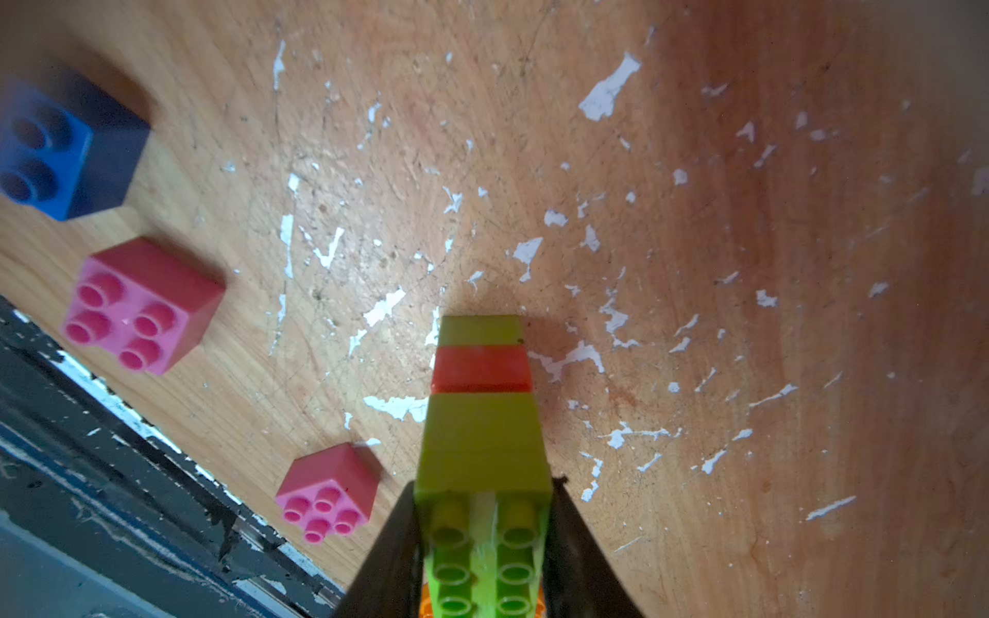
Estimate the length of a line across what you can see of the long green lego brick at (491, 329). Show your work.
Physical size: about 3.1 cm
Opposite edges: (439, 331), (522, 329)
Apparent size = sqrt((522 - 439)^2 + (331 - 329)^2) = 83 px
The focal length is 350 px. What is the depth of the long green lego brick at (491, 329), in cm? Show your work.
Depth = focal length * physical size / apparent size = 350 * 3.1 / 83 = 13.1 cm
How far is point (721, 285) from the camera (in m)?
0.137
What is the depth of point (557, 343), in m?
0.146
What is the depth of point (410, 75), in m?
0.104
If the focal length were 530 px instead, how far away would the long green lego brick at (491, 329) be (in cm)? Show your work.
Depth = focal length * physical size / apparent size = 530 * 3.1 / 83 = 19.8 cm
